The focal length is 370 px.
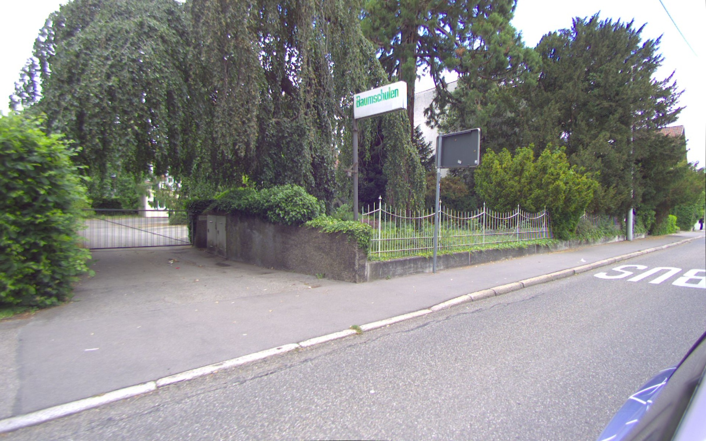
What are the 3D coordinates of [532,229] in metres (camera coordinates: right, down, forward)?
(6.60, 0.45, 13.07)

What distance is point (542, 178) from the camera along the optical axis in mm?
14491

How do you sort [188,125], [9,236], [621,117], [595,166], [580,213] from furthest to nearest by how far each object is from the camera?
[621,117], [595,166], [580,213], [188,125], [9,236]

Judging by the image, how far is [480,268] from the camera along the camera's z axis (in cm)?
931

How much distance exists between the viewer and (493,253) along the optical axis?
10855mm

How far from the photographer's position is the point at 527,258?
11.1 metres

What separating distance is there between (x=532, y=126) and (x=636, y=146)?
5.62 meters

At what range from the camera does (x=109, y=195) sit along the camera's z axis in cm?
4166

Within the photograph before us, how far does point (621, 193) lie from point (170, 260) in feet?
67.4

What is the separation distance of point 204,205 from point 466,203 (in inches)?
586

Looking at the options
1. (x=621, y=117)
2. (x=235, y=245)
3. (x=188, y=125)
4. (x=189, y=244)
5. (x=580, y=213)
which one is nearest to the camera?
(x=188, y=125)

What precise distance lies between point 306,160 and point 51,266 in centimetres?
558

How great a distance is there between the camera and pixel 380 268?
7.72 meters

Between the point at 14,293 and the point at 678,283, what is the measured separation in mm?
12304

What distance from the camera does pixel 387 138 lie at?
1090 centimetres

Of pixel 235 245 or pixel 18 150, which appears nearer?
pixel 18 150

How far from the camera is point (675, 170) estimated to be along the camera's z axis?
2241 centimetres

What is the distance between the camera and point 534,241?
497 inches

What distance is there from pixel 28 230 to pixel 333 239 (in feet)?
15.9

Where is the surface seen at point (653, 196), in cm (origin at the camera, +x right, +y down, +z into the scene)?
(1947, -122, 2332)

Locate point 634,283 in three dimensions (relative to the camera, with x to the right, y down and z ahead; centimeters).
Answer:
(642, 145, 821)

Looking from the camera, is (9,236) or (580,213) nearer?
(9,236)

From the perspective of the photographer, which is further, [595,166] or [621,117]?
[621,117]
